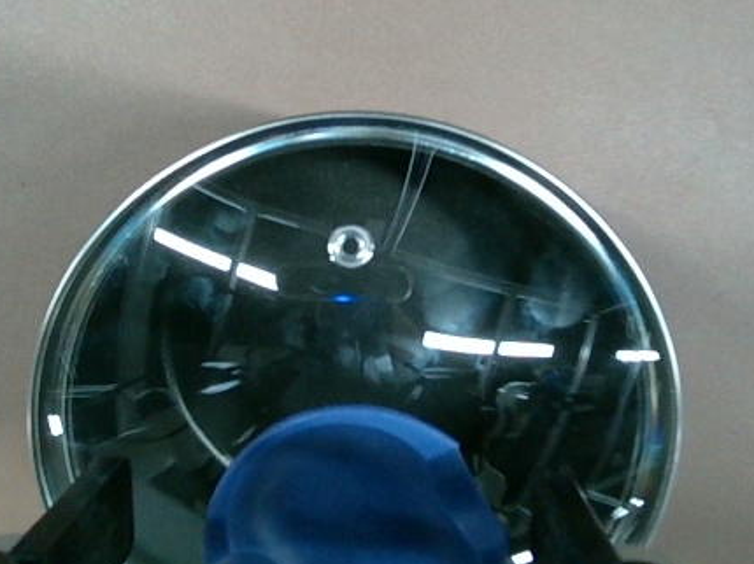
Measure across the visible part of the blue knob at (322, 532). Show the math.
Actual size ≈ 6.0 cm
Edges: (206, 532), (504, 532)
Size in the image = 504 - 206 = 298 px
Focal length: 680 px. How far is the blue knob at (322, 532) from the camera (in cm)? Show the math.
Distance = focal length × actual size / size in the image = 680 × 6.0 / 298 = 13.7 cm
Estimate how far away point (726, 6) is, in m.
0.244
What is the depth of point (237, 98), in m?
0.247
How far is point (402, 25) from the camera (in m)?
0.243
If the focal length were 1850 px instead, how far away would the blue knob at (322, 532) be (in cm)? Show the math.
Distance = focal length × actual size / size in the image = 1850 × 6.0 / 298 = 37.2 cm
